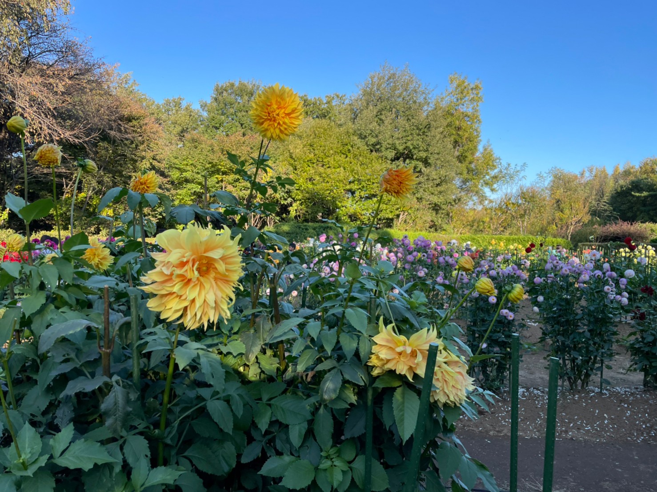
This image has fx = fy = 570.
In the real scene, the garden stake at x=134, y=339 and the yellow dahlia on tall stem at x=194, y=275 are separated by 1.1 ft, point to point.
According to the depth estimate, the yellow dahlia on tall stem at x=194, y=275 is 4.1 ft from the camera.
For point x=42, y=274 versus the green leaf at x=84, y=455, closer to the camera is the green leaf at x=84, y=455.
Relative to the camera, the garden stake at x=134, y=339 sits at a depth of 4.7 ft.
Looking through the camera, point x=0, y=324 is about 5.0 ft away.
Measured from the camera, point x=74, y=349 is 4.9 ft away.
